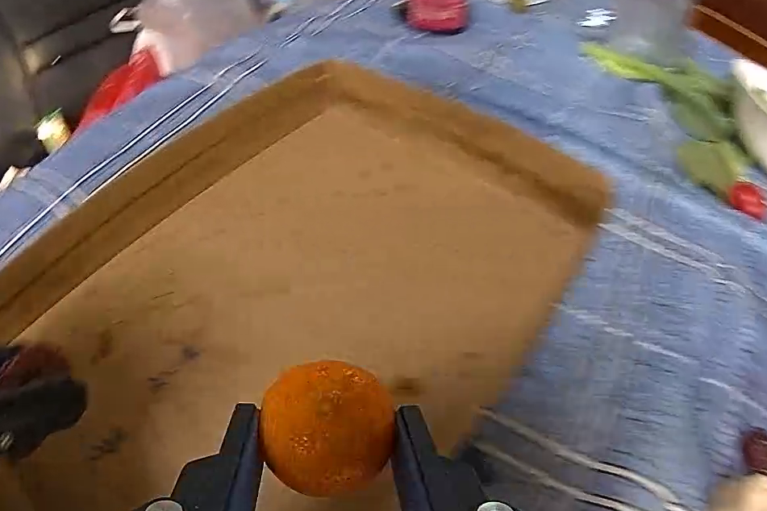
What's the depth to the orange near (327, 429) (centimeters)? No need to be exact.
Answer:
10 cm
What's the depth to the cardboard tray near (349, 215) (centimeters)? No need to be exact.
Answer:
26 cm
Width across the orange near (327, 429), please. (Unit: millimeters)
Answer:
31 mm
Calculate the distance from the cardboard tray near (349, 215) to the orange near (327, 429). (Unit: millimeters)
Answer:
171 mm
